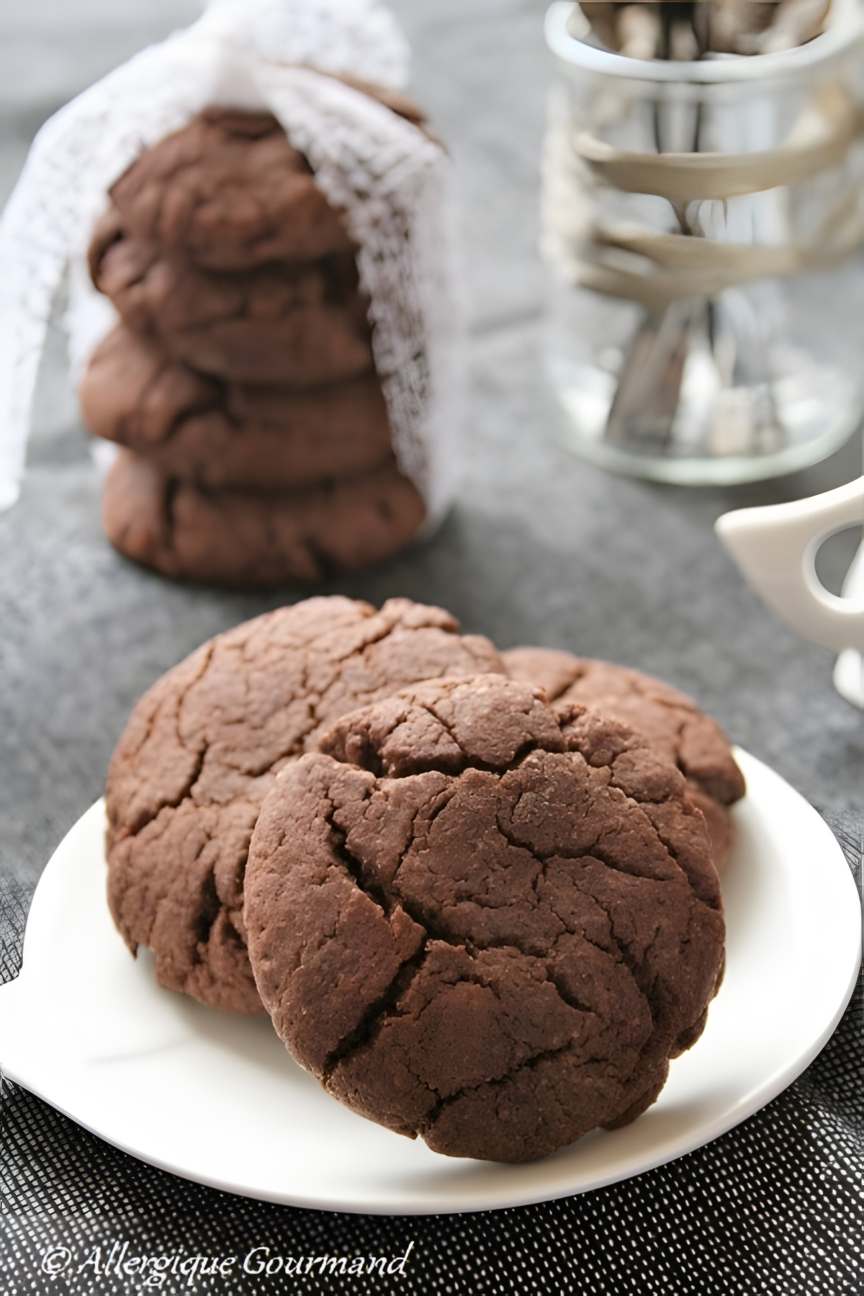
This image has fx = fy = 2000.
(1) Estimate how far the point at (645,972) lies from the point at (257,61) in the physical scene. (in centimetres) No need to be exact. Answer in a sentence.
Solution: The actual distance between the point at (257,61) and the point at (645,972) is close to 22 centimetres.
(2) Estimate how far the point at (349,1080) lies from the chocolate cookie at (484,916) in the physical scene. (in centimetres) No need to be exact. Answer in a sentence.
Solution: The actual distance between the chocolate cookie at (484,916) and the point at (349,1080) is close to 3 centimetres.
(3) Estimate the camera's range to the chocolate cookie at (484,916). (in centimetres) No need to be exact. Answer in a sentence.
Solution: The distance from the camera to the chocolate cookie at (484,916) is 29 centimetres.
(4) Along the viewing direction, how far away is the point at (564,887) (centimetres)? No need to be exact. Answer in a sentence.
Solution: From the viewpoint of this photo, the point at (564,887) is 29 centimetres away.
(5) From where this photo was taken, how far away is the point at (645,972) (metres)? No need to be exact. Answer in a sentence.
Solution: Seen from the camera, the point at (645,972) lies at a depth of 0.29 metres.
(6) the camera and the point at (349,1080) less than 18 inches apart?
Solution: yes
